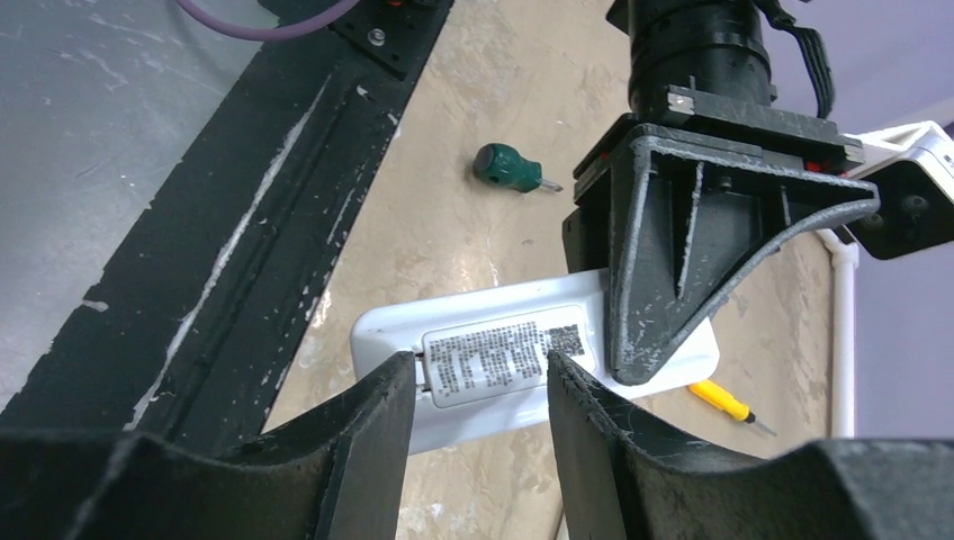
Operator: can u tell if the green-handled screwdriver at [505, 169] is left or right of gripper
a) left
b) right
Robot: b
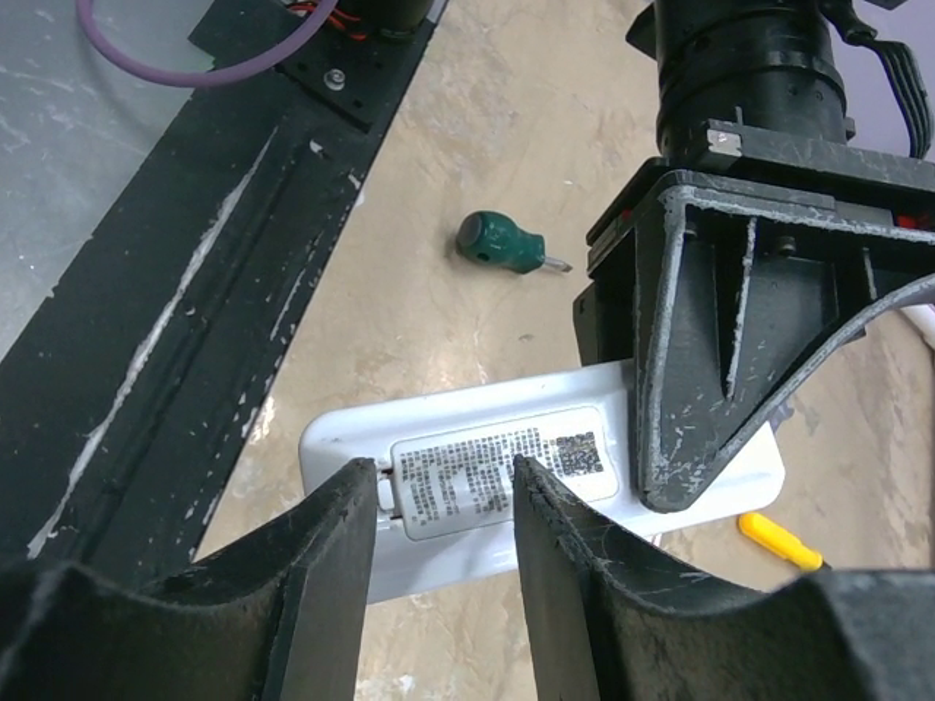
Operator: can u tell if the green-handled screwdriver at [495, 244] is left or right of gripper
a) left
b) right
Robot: b
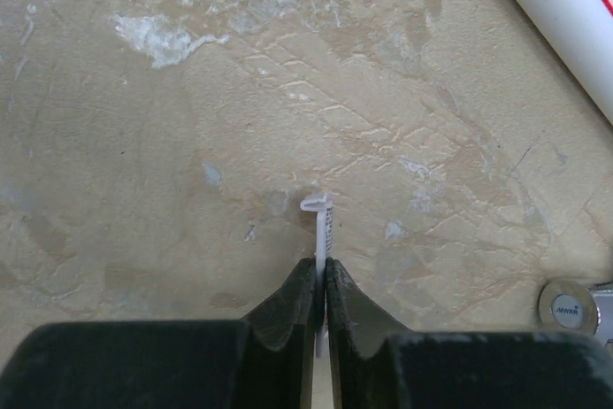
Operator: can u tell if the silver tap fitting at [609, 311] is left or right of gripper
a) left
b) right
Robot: b
